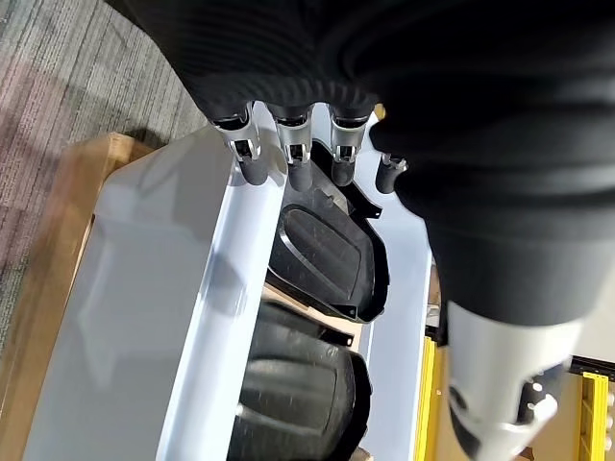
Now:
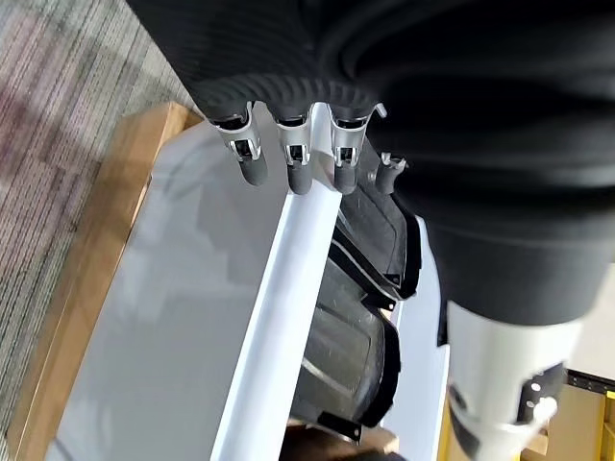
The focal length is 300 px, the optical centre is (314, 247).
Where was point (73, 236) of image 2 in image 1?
[22, 277]
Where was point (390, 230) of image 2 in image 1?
[353, 252]
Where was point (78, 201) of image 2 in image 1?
[24, 240]
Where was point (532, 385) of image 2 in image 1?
on the gripper
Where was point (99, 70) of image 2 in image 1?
[38, 97]
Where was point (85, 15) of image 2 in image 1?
[18, 40]
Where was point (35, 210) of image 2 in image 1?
out of view
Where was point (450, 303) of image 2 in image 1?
on the gripper
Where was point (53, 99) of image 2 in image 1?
out of view
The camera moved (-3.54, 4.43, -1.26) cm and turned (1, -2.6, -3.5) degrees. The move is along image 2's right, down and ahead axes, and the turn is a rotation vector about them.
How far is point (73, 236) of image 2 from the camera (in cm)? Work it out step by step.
Match in image 1: (22, 277)
Lens distortion: small
With the camera's turn undone = (22, 277) rotated by (-1, 2.6, 3.5) degrees = (46, 264)
Disparity in y = 264 - 236 = 28 px
Pixels from centre = 264 - 247 = 17 px
Depth = (focal length × move down - pixels from centre × move ahead) / disparity = (300 × 4.43 - 17 × (-1.26)) / 28 = (1329 - (-21.42)) / 28 = 1350.42 / 28 = 48.2 cm
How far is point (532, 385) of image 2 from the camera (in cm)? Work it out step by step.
Match in image 1: it moves with the camera, so can't triangulate
Estimated depth ≈ 6.7 cm
